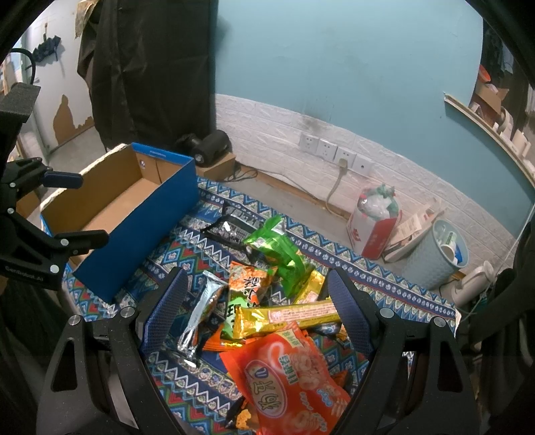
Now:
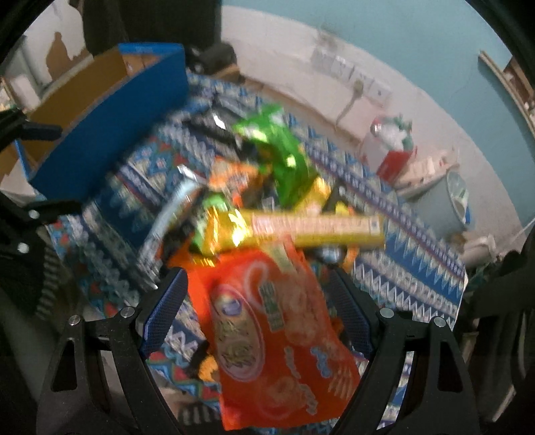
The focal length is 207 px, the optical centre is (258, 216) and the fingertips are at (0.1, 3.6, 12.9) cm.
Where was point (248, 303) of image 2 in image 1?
[272, 369]
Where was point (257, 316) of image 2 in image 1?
[279, 376]
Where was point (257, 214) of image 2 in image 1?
[271, 310]
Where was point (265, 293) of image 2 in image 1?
[283, 361]
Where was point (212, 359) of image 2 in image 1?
[246, 411]
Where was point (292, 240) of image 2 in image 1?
[297, 324]
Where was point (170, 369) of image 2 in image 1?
[209, 424]
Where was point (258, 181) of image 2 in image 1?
[268, 281]
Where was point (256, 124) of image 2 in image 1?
[263, 239]
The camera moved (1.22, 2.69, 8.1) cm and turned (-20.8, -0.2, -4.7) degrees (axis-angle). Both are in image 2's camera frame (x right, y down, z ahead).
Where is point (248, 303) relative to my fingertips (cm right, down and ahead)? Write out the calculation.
Match in image 1: (272, 369)
Lens distortion: too large to triangulate
Depth ≈ 13.7 cm
Right of the camera ≈ -0.8 cm
Down from the camera ≈ 6.1 cm
From the fingertips = (right, down, depth) − fingertips = (-0.8, 6.1, 13.7) − (0.1, 3.6, 12.9) = (-0.9, 2.5, 0.8) cm
Between the fingers? no
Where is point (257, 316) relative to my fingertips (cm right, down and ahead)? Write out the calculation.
Match in image 1: (279, 376)
Lens distortion: too large to triangulate
Depth ≈ 13.0 cm
Right of the camera ≈ -0.1 cm
Down from the camera ≈ 6.8 cm
From the fingertips = (right, down, depth) − fingertips = (-0.1, 6.8, 13.0) − (0.1, 3.6, 12.9) = (-0.2, 3.2, 0.1) cm
Between the fingers? no
